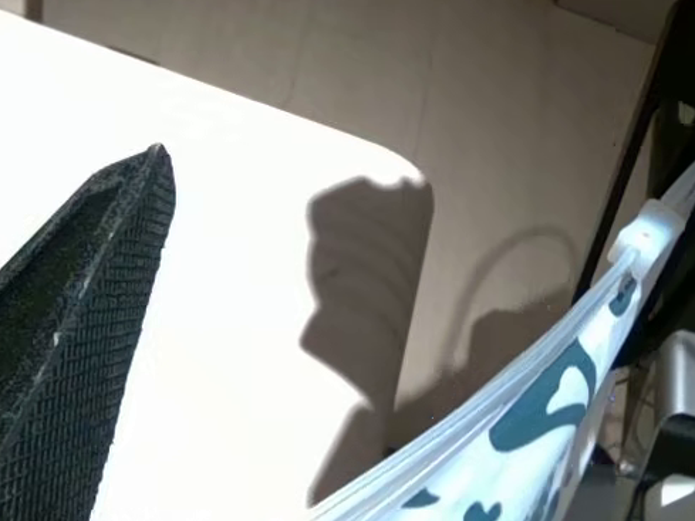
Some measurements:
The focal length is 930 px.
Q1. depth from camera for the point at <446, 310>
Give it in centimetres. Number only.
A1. 133.7

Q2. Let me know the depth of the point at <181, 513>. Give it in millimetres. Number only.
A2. 321

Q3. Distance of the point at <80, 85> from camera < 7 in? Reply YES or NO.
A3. NO

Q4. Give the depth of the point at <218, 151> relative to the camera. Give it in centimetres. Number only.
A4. 38.9

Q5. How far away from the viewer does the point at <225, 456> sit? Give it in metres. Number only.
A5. 0.333

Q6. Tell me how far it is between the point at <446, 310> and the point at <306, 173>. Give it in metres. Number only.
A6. 0.962

